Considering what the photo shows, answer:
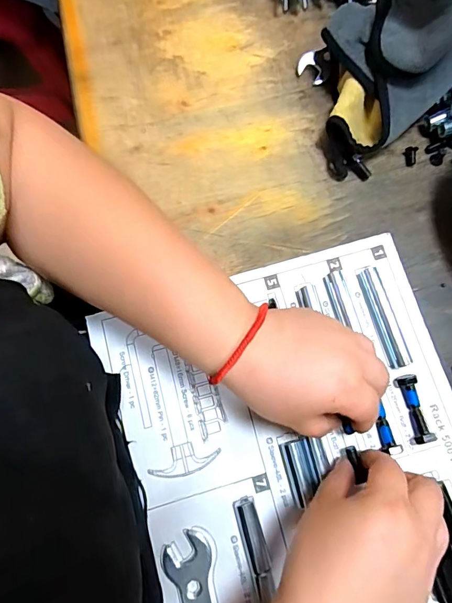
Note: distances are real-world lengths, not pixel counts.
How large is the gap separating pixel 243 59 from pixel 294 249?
0.724 ft

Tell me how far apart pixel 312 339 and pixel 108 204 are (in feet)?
0.544

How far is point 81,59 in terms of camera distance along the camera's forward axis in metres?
0.429

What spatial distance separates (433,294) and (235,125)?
254mm

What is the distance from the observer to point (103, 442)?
0.241 metres

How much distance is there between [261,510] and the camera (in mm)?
332

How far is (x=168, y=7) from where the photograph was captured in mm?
442

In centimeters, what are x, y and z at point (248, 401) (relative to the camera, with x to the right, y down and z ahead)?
(1.5, 6.4, 27.3)

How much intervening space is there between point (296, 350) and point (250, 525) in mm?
150

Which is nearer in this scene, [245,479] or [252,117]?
[245,479]

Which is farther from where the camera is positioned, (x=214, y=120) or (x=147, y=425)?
(x=214, y=120)

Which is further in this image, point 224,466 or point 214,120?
point 214,120

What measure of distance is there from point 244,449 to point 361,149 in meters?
0.293

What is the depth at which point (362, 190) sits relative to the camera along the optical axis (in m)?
0.391

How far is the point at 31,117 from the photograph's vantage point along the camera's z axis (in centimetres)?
27.7

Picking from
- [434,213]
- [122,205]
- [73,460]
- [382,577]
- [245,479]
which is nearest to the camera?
[73,460]

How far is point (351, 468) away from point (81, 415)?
200 millimetres

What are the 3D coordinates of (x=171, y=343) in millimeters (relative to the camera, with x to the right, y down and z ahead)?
(-35, 27, 272)

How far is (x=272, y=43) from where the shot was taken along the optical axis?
0.428m

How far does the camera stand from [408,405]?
0.339 m

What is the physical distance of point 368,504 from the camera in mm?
253

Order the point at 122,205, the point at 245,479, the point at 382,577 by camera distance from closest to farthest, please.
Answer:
the point at 382,577
the point at 122,205
the point at 245,479

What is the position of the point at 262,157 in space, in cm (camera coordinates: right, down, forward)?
(3.7, -14.4, 40.1)
